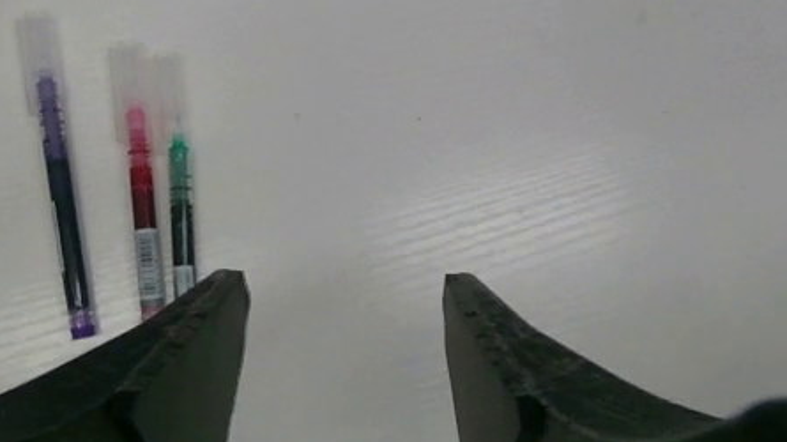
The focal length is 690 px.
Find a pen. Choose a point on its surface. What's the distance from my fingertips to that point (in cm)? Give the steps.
Where the fingertips would meet: at (342, 283), depth ≈ 14.9 cm
Pen: at (36, 30), depth ≈ 29.8 cm
Ahead = object depth - fingertip depth = 29.8 - 14.9 = 14.9 cm
Right of the fingertips ≈ -13.9 cm
Down from the fingertips ≈ -9.3 cm
Total distance = sqrt(ahead^2 + right^2 + down^2) = sqrt(14.9^2 + (-13.9)^2 + (-9.3)^2) = 22.4 cm
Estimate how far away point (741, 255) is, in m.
0.339
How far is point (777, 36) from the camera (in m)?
0.359
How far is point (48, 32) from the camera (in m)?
0.299
